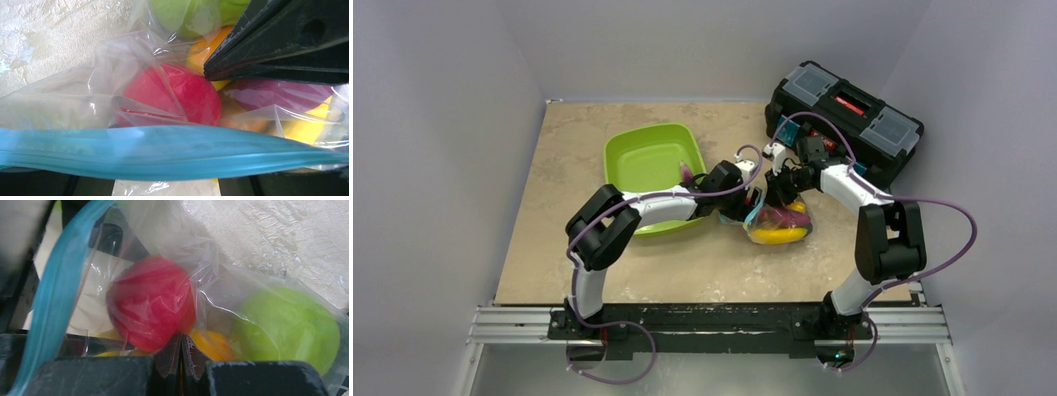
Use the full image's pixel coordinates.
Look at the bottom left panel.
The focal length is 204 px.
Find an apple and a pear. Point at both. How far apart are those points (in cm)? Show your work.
Apple: pixel (149, 302), depth ≈ 14.8 cm
Pear: pixel (286, 330), depth ≈ 14.3 cm
Offset in the image plane ≈ 9.9 cm
Depth offset = 14.8 − 14.3 = 0.5 cm
Total distance = √(offset in the image plane² + depth offset²) = √(9.9² + 0.5²) = 9.9 cm
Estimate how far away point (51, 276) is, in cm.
9.7
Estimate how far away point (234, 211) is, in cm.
19.4
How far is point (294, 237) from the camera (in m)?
0.180
